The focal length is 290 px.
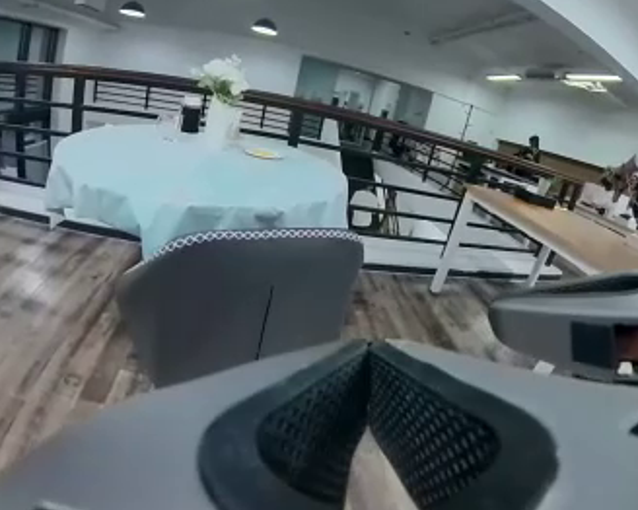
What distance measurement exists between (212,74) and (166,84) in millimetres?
876

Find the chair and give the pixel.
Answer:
(238, 302)

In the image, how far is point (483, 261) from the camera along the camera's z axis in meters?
2.203

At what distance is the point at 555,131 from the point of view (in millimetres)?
4810

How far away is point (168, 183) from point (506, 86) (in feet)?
26.580

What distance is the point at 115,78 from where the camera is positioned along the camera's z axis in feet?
4.460

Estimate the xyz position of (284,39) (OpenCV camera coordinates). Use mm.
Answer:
(-831, -4273, 5016)

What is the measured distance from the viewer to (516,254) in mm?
2398

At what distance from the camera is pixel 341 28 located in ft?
16.277

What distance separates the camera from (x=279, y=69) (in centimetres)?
540.6

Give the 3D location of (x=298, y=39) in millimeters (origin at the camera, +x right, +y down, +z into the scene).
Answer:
(-553, -4299, 5032)

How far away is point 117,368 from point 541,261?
106.73 inches

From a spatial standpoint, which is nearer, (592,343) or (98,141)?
(592,343)

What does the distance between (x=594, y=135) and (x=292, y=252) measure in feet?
22.936

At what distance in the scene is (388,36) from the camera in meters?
5.077

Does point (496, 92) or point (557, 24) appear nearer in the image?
point (557, 24)

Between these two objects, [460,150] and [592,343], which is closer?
[592,343]

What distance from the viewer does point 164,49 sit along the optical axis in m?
4.841
